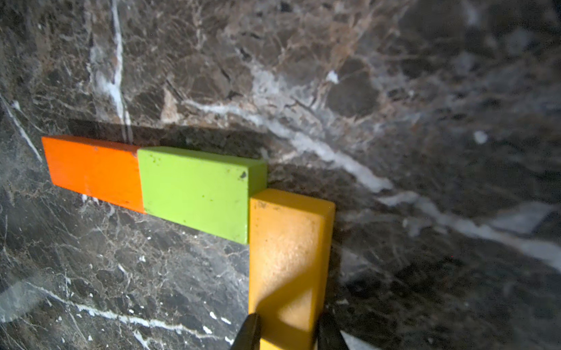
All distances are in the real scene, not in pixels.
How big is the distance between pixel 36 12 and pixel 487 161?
0.23 metres

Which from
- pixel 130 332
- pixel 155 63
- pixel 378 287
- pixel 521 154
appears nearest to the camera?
pixel 521 154

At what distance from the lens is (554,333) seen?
2.43 inches

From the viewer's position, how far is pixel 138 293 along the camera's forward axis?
0.519 feet

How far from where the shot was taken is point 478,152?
64 mm

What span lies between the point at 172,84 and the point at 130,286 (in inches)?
5.37

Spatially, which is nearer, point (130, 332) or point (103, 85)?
point (103, 85)

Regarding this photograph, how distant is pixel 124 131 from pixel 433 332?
16.9 cm

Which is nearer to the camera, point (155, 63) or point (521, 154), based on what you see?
point (521, 154)

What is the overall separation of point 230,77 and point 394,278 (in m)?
0.10

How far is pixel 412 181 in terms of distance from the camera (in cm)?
7.2

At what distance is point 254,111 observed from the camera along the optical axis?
9.3 centimetres

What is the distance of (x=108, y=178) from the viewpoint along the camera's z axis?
0.12m

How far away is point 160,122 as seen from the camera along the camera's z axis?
0.12 meters

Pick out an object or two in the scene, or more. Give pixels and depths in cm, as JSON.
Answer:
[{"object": "orange flat painted bar", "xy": [92, 169], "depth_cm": 12.6}, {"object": "short pale yellow-green block", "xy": [194, 191], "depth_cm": 9.5}]

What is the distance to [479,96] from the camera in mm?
62

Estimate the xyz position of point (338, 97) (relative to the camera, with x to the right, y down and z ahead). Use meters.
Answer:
(0.020, -0.024, 0.078)

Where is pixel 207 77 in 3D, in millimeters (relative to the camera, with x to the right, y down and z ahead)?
(-31, -38, 100)
